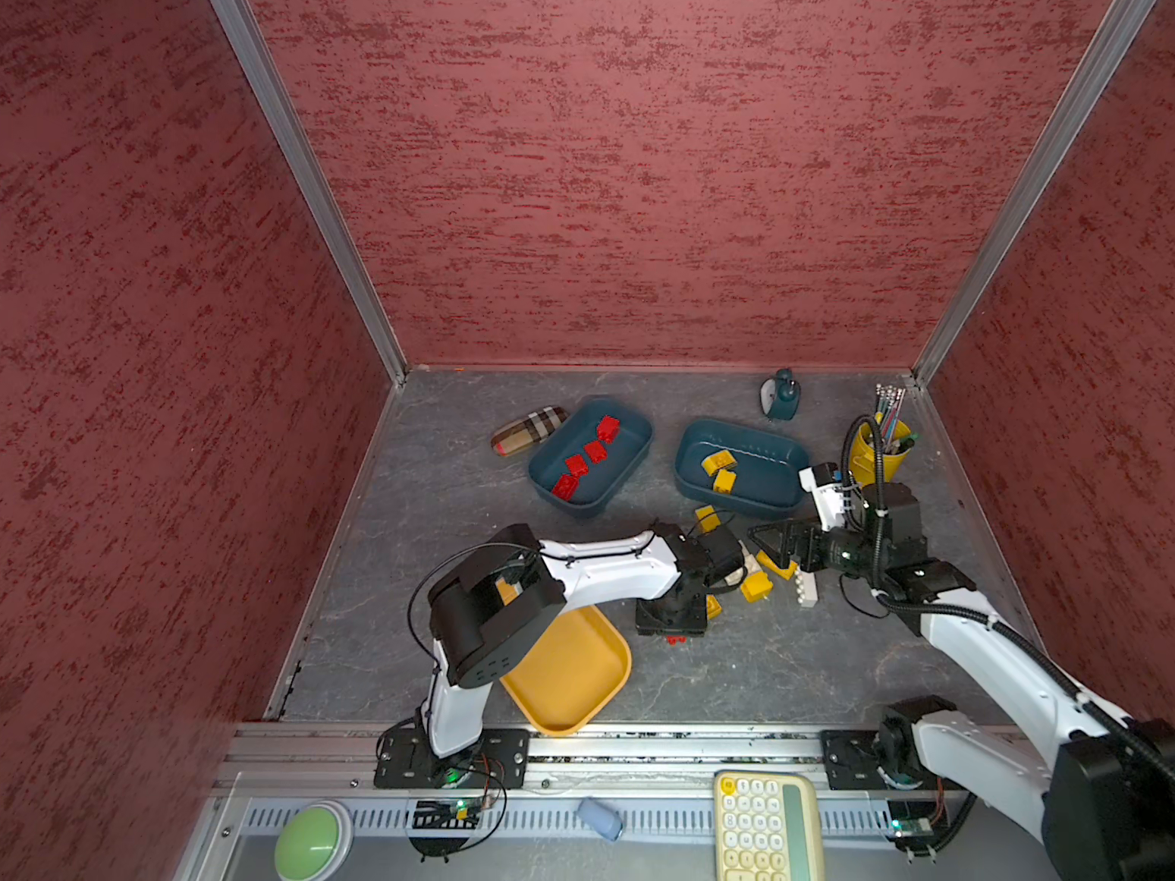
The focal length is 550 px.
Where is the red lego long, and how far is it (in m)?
(566, 484), 1.019 m
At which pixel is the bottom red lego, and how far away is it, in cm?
(608, 428), 110.7 cm
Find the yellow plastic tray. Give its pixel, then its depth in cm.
(568, 677), 83.6 cm
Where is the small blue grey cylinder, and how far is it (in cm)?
(606, 822), 67.2 cm
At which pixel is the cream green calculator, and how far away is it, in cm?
(768, 825), 68.7 cm
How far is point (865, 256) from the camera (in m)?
1.064
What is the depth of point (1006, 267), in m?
1.026
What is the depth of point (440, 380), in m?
1.226
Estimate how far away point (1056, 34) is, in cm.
78.7
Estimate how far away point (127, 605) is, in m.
0.607
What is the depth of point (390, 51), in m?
0.793
